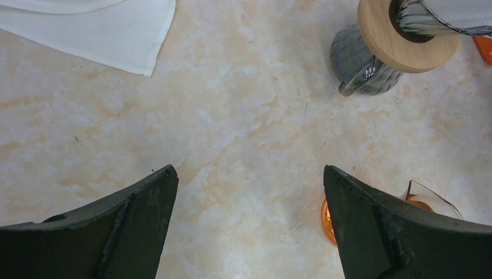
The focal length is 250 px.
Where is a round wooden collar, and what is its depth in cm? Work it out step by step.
Pixel: (414, 57)
Endpoints: (358, 16), (446, 61)
Apparent size = √((446 − 358)² + (61 − 16)²) = 99 px
True size ≈ 10.8 cm
Distance from the camera = focal length × true size ÷ apparent size = 250 × 10.8 ÷ 99 = 27.3 cm
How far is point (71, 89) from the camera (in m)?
0.309
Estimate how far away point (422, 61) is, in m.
0.264
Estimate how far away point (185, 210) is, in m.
0.307
